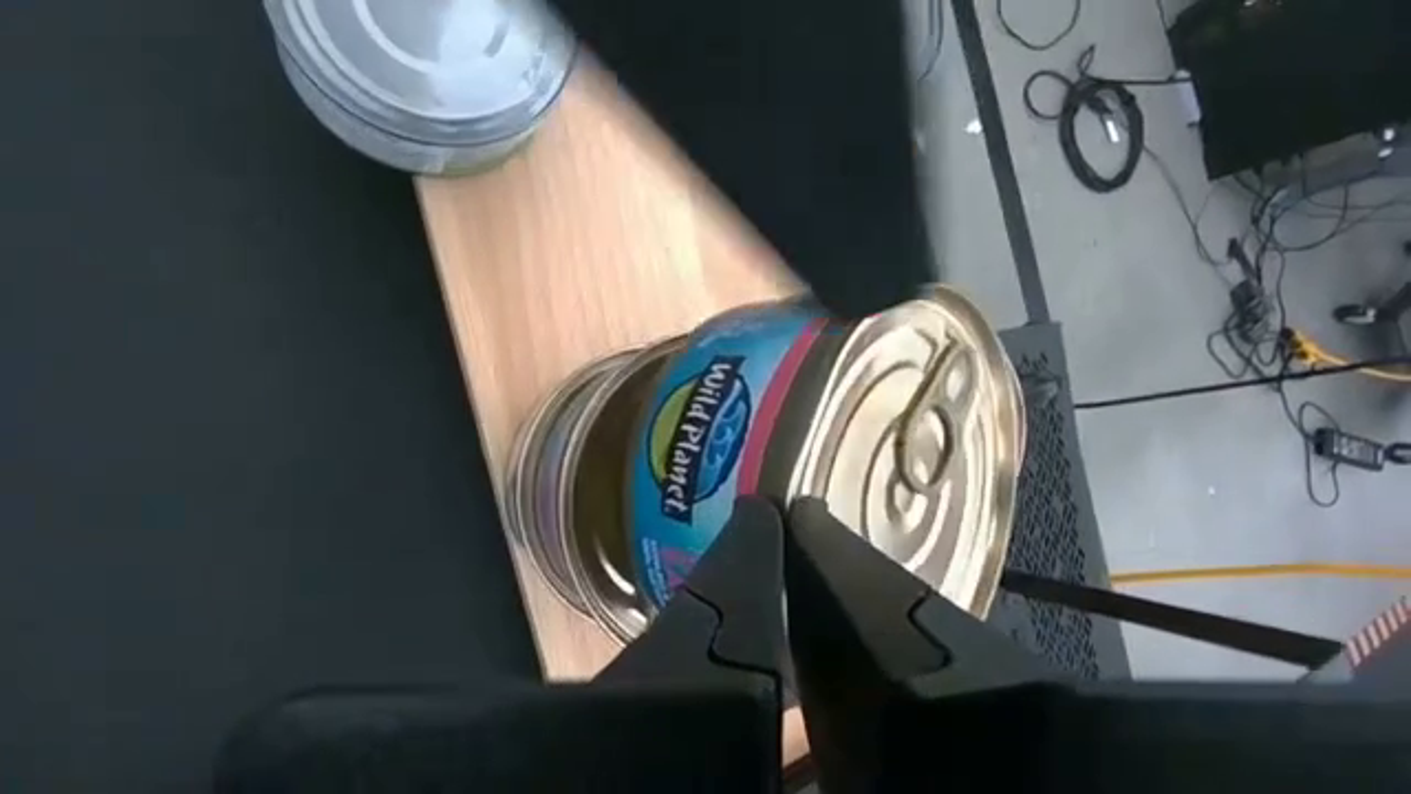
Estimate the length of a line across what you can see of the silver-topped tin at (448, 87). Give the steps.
Physical size: about 7.5 cm
Edges: (294, 87), (563, 87)
Size in pixels = 563 - 294 = 269 px
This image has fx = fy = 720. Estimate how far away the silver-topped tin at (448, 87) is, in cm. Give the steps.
Distance from the camera = focal length * physical size / size in pixels = 720 * 7.5 / 269 = 20.1 cm
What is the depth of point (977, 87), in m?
1.582
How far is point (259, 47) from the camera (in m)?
0.246
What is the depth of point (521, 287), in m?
0.237
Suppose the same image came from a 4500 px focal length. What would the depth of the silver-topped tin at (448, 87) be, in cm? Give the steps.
Distance from the camera = focal length * physical size / size in pixels = 4500 * 7.5 / 269 = 125.5 cm
